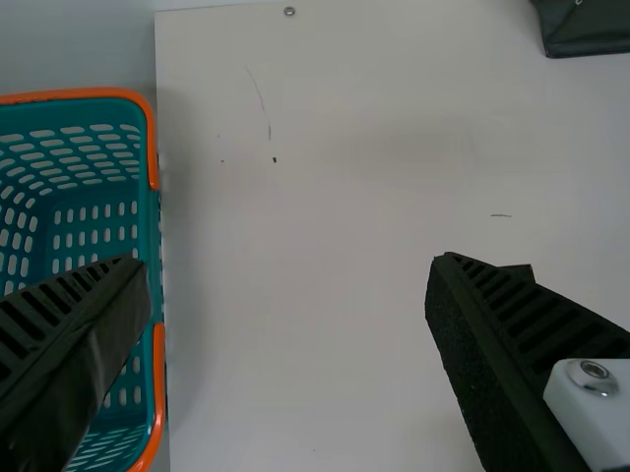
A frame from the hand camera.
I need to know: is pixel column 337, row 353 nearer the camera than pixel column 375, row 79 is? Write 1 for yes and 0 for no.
1
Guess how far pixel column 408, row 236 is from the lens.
approx. 41.2 centimetres
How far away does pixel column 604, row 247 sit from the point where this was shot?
approx. 41.3 centimetres
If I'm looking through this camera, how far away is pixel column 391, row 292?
approx. 39.5 centimetres
